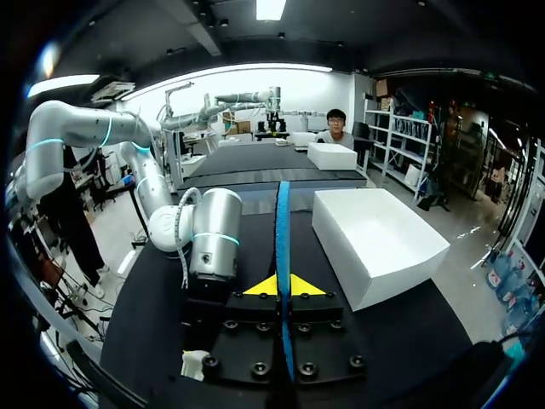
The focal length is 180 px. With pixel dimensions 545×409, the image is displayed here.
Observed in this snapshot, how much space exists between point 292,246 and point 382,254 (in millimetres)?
304

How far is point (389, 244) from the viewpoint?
549mm

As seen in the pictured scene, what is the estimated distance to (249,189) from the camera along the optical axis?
1074 millimetres

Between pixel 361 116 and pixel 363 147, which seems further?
pixel 361 116

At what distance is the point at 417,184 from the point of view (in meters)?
2.619

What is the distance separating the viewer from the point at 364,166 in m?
3.462

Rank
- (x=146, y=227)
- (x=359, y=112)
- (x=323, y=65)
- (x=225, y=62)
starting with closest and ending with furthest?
1. (x=146, y=227)
2. (x=225, y=62)
3. (x=323, y=65)
4. (x=359, y=112)

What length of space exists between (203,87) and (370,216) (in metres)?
4.701

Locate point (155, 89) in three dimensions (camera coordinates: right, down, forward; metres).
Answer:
(-3.510, -3.264, 3.019)

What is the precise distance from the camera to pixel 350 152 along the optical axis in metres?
1.229

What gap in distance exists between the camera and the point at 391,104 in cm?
277.0

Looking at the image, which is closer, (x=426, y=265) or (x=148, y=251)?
(x=426, y=265)

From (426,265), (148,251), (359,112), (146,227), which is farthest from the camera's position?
(359,112)

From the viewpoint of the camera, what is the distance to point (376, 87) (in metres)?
3.359

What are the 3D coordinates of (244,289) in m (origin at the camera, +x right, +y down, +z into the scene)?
(-0.105, 0.206, 0.425)

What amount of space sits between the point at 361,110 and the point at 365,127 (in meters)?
0.715

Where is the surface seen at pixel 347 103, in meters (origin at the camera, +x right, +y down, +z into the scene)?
(1.637, -2.823, 3.953)

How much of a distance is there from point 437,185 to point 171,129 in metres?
3.867

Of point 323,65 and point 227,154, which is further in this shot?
point 323,65

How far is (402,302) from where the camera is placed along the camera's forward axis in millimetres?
353

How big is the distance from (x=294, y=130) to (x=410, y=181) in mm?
2728

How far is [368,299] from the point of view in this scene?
13.10 inches

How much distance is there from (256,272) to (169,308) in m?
0.271
